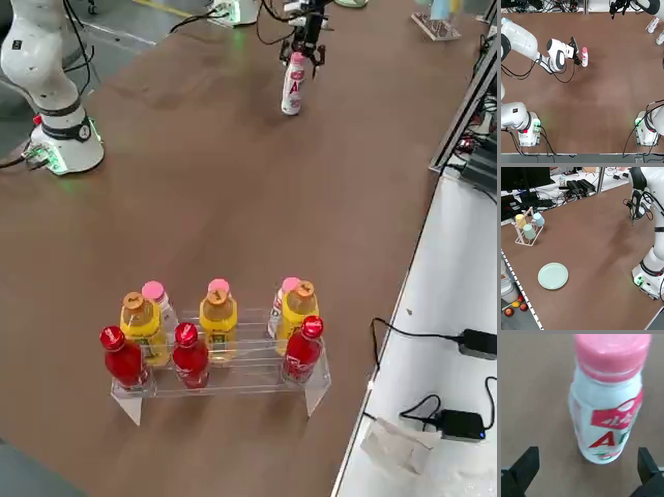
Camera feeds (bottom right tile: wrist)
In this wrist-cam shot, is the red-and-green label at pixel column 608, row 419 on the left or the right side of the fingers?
right

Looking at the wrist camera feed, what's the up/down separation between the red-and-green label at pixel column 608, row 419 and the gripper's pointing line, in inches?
1.5 inches up

